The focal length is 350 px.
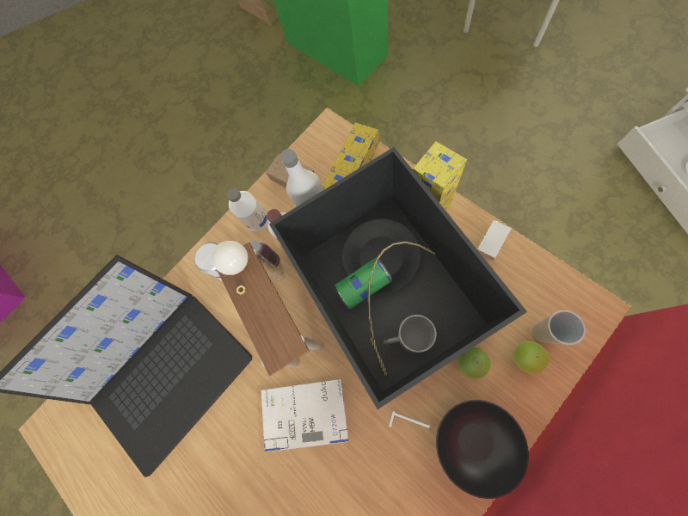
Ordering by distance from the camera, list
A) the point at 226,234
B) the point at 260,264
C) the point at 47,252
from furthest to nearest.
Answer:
the point at 47,252 → the point at 226,234 → the point at 260,264

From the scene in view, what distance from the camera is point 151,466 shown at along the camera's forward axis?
79.1 cm

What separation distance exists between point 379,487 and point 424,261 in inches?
19.86

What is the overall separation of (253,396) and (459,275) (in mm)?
555

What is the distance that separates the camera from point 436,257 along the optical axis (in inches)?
33.46

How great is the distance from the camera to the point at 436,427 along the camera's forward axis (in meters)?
0.75

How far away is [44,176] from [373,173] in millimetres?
2281

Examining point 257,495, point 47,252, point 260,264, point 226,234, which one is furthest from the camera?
point 47,252

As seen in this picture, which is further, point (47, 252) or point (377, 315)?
point (47, 252)

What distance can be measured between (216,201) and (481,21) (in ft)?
5.86

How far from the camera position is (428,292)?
828 mm

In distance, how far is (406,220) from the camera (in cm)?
88.8

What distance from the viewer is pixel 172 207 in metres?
1.87

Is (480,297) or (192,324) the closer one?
(480,297)

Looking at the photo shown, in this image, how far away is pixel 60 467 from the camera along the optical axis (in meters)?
0.83

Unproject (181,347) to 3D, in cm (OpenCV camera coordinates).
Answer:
(-40.7, 22.2, 86.2)

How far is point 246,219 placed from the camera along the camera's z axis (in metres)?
0.86

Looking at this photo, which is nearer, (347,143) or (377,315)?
(377,315)

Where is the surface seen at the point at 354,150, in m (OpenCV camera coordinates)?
(0.028, -0.280, 0.898)

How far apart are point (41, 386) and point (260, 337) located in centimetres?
52.3

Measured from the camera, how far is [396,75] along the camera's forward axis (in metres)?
1.92

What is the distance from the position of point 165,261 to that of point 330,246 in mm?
1248

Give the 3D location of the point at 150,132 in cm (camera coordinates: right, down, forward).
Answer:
(-114.4, -74.3, 203.9)
